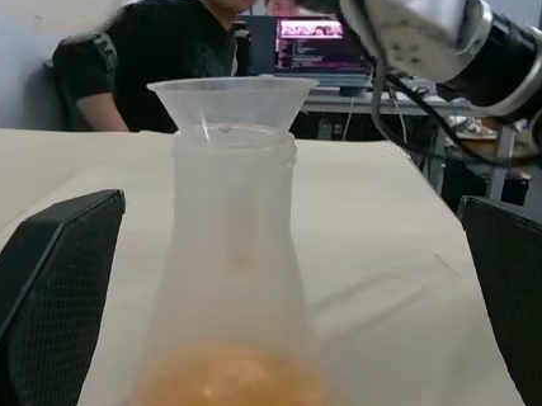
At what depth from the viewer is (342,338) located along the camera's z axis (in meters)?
0.319

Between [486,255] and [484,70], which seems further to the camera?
[484,70]

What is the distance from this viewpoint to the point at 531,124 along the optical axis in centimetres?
35.4

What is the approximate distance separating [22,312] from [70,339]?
0.044 feet

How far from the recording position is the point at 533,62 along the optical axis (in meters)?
0.324

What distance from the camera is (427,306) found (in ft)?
1.174

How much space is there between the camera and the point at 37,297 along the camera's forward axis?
0.063 metres

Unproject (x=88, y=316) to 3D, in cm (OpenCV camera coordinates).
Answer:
(-2.9, 1.8, 7.9)

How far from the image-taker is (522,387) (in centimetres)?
8.1

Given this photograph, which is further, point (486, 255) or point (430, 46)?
point (430, 46)

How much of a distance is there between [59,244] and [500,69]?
32.3 cm

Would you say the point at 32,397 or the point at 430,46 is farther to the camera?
the point at 430,46

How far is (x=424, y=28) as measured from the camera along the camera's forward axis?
0.948ft

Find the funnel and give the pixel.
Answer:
(231, 103)

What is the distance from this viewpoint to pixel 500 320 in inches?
3.47

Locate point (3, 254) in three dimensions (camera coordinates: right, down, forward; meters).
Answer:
(-0.037, 0.007, 0.069)

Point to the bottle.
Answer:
(231,316)

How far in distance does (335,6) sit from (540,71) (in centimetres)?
14.8

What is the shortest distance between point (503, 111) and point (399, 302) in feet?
0.499
